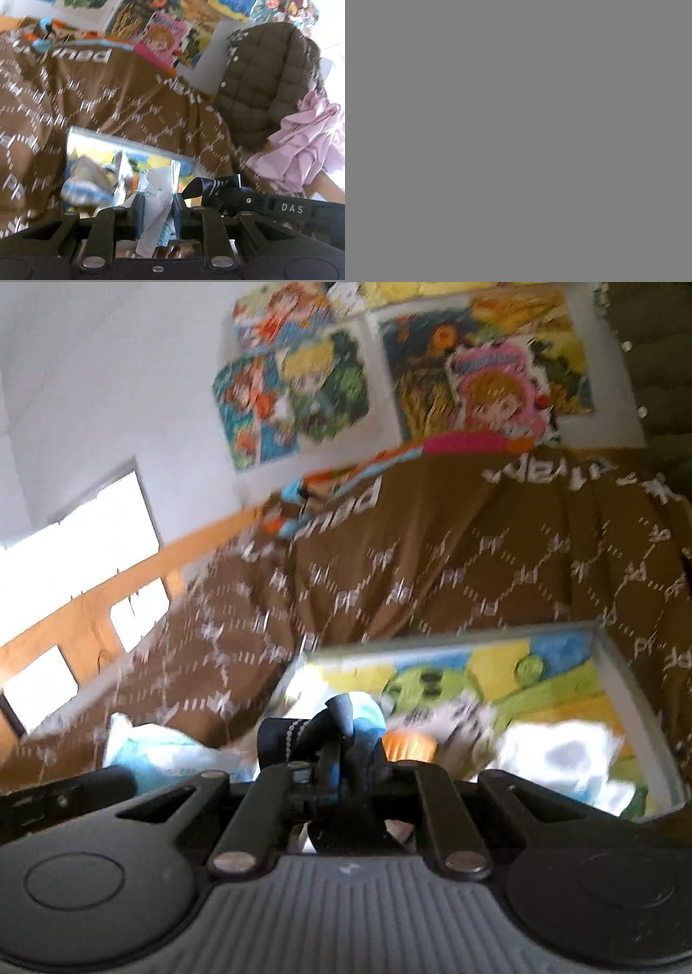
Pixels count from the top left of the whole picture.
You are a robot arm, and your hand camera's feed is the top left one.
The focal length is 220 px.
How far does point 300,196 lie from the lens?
615mm

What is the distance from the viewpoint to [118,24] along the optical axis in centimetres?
97.3

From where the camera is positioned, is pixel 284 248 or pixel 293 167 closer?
pixel 284 248

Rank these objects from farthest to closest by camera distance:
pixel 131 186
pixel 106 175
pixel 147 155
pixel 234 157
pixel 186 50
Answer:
pixel 186 50
pixel 234 157
pixel 147 155
pixel 106 175
pixel 131 186

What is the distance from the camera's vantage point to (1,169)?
195 millimetres

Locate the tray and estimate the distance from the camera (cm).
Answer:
(109,138), 46.9 cm

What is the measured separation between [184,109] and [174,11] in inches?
25.68

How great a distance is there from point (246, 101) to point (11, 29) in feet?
3.385

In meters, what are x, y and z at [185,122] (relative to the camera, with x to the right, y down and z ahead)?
(0.044, -0.057, 0.707)

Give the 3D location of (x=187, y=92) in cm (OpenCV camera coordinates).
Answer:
(5.6, -17.6, 80.0)

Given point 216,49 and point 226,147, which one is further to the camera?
point 216,49

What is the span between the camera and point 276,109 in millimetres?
818

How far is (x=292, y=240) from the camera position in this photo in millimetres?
66

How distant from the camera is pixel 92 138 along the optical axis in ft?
1.457

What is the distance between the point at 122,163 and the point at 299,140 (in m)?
0.619

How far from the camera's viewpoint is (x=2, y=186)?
18.4 cm

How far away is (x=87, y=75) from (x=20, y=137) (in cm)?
33.6

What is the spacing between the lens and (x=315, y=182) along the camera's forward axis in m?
0.639
